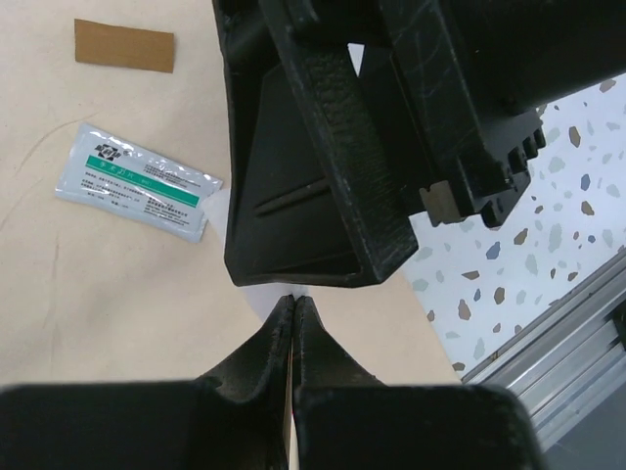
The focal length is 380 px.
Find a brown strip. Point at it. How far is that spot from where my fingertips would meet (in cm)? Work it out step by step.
Where the fingertips would meet: pixel (298, 301), depth ~ 14.8 cm
Brown strip: pixel (103, 44), depth ~ 23.7 cm
Ahead = object depth - fingertip depth = 23.7 - 14.8 = 8.9 cm
Right of the fingertips ~ -12.8 cm
Down from the fingertips ~ -14.6 cm
Straight-line distance = sqrt(ahead**2 + right**2 + down**2) = sqrt(8.9**2 + (-12.8)**2 + (-14.6)**2) = 21.4 cm
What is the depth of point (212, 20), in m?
0.255
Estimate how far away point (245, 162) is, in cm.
11.8
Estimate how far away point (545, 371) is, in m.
0.373
